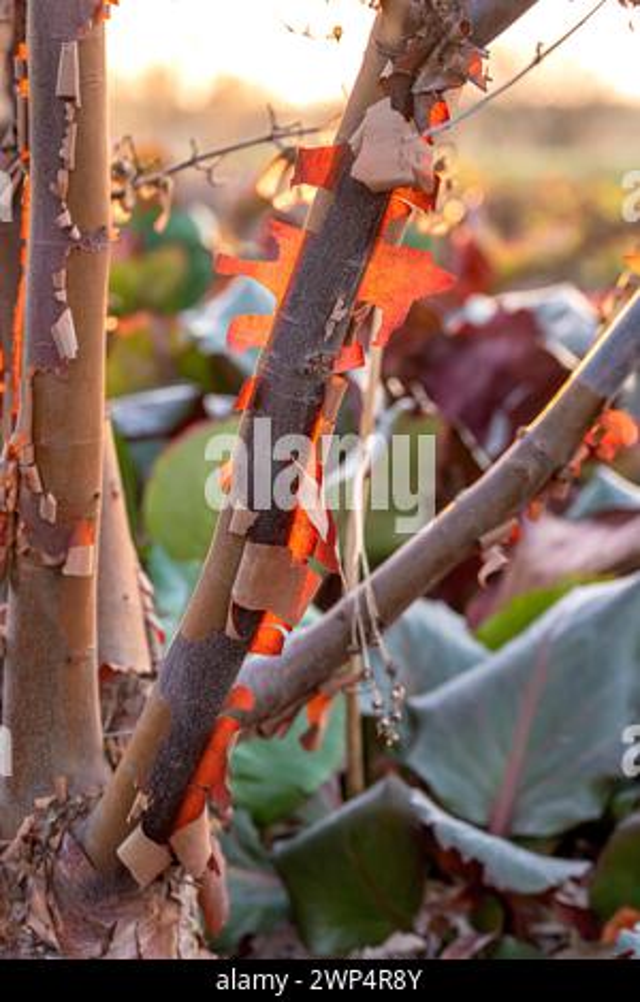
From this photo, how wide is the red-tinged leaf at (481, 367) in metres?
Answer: 0.15 metres
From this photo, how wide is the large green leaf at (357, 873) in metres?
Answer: 0.12 metres
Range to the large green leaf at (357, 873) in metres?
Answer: 1.44 metres
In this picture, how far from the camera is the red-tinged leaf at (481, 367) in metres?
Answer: 2.09 metres
